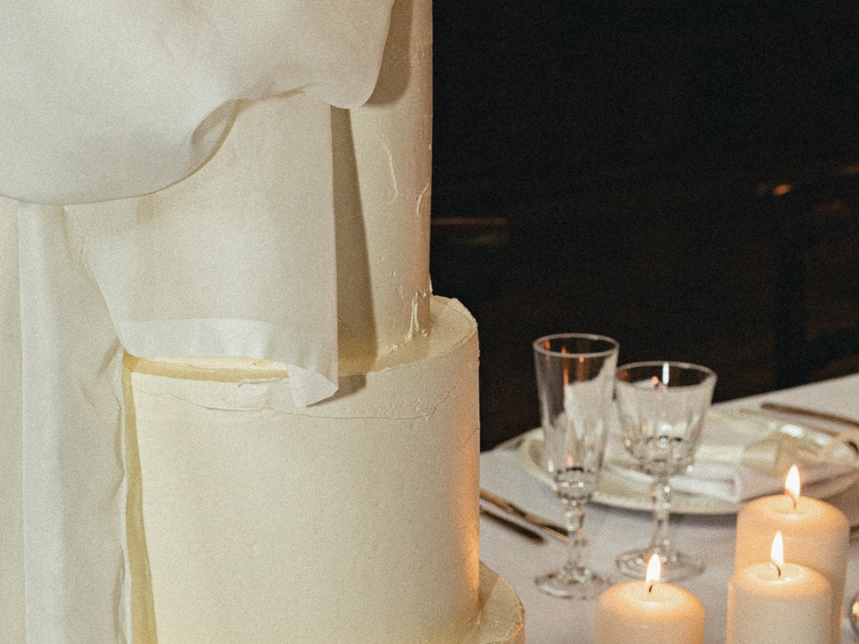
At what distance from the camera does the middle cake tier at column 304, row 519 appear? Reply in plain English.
Close to 146 cm.
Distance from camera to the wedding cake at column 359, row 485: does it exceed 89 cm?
yes
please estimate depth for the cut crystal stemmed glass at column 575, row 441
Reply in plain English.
About 203 cm.
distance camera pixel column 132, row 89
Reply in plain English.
Close to 130 cm.
